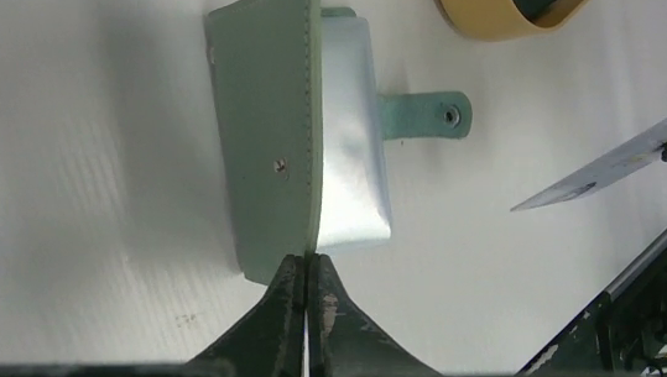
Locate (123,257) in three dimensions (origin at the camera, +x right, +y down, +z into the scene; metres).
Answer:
(-0.075, 0.025, 0.188)

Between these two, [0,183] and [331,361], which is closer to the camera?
[331,361]

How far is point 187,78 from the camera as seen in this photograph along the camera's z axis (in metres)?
0.200

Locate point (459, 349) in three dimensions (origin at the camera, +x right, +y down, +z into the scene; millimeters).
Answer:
(72, 93, 308)

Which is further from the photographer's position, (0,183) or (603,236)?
(603,236)

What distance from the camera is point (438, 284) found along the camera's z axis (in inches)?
11.59

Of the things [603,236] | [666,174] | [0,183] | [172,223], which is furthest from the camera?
[666,174]

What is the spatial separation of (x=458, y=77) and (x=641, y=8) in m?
0.236

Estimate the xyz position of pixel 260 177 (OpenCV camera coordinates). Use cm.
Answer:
(-2.5, -0.4, 17.9)

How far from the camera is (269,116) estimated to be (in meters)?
0.165

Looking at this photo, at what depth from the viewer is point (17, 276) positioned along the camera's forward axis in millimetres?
167

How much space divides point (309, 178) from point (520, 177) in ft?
0.734

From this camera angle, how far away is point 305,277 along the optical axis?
12.3 cm

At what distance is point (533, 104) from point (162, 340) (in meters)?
0.264

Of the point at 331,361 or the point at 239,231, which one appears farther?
the point at 239,231

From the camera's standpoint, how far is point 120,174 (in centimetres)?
18.6

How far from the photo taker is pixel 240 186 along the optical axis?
0.196 metres

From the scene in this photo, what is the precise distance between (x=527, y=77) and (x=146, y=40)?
239mm

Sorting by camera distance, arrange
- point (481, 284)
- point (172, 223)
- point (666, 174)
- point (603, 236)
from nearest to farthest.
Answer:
1. point (172, 223)
2. point (481, 284)
3. point (603, 236)
4. point (666, 174)

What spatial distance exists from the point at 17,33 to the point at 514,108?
267 mm

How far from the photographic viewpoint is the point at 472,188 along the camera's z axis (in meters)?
0.309

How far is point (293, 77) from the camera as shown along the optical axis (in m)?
0.148

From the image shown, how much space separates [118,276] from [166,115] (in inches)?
2.39
